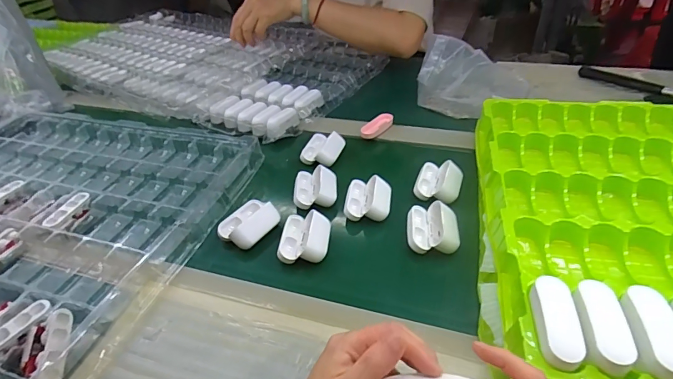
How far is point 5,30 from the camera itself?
749mm

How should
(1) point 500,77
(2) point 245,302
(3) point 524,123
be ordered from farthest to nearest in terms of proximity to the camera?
(1) point 500,77 > (3) point 524,123 > (2) point 245,302

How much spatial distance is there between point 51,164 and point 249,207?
1.160 ft

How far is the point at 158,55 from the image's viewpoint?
0.874 metres

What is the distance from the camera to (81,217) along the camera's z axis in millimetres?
508

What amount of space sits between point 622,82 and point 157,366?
81.9cm

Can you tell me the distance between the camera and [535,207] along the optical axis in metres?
0.412

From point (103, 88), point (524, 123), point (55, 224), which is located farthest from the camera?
point (103, 88)

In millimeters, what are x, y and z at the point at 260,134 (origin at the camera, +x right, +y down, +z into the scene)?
(-123, -89, 654)

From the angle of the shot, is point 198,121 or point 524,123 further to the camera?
point 198,121

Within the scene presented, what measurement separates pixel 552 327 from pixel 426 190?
0.855ft

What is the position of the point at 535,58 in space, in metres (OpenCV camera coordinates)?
(0.969, -0.638, 1.970)

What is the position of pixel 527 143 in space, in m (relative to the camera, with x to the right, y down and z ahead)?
(0.225, -0.054, 0.476)

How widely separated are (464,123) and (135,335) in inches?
21.04

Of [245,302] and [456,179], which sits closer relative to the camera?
[245,302]

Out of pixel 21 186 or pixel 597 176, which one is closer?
pixel 597 176

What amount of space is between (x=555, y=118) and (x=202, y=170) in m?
0.465

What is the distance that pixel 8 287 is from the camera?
419 millimetres

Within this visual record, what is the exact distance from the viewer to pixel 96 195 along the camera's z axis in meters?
0.528

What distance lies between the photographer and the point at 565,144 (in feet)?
1.535

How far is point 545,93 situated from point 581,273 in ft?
1.584

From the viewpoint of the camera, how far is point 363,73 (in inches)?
31.19

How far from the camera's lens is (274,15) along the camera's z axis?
2.357 feet
